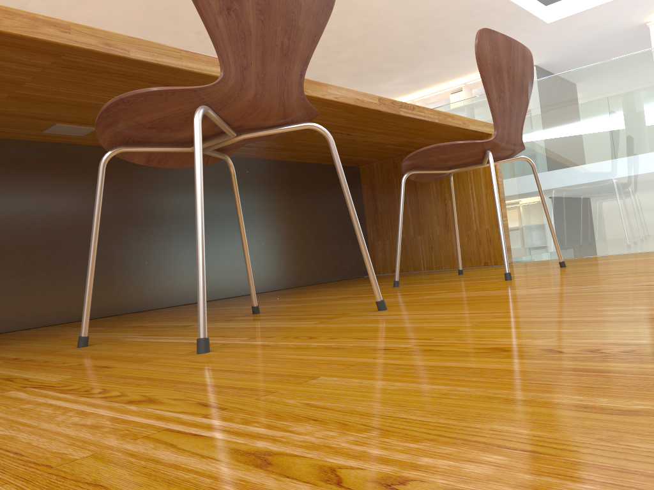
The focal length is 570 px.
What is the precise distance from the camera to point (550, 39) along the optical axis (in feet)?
25.3

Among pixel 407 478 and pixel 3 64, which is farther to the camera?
pixel 3 64

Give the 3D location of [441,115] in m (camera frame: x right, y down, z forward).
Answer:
(0.42, -0.48, 2.09)

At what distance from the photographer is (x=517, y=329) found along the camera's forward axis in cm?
67

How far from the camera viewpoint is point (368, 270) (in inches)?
41.8

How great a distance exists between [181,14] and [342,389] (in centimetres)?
659

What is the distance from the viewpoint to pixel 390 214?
9.11 feet

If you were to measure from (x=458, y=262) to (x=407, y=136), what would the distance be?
0.56 metres

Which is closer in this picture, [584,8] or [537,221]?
[537,221]

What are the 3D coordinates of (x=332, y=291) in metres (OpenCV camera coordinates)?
(0.02, 0.15, 1.84)

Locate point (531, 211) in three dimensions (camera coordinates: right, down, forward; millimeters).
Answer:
(881, -144, 2438)

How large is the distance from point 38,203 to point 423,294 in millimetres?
1174

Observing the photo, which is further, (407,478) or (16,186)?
(16,186)

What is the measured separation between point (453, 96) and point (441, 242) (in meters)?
7.44

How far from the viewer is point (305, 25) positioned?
101 cm

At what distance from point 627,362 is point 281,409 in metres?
0.27

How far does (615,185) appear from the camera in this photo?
224 cm

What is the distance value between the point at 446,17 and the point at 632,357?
7.04 m

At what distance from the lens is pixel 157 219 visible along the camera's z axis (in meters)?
1.99

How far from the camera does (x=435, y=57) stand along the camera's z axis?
7.96 meters

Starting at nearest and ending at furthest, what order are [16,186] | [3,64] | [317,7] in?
[317,7] < [3,64] < [16,186]

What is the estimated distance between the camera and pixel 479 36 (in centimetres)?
153

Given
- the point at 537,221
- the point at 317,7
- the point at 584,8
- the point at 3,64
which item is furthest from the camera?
the point at 584,8
